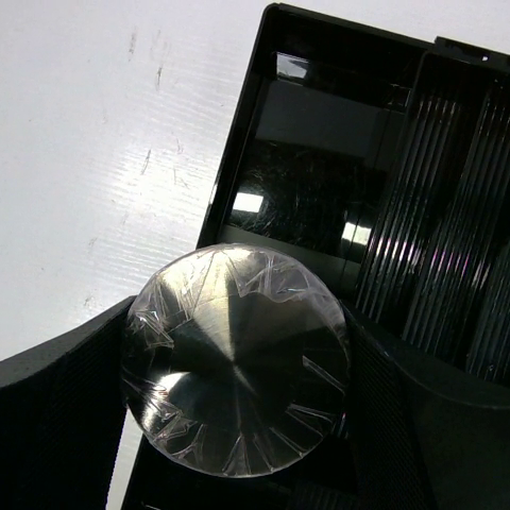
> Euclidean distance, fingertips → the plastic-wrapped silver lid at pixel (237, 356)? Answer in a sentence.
That's about 3.8 cm.
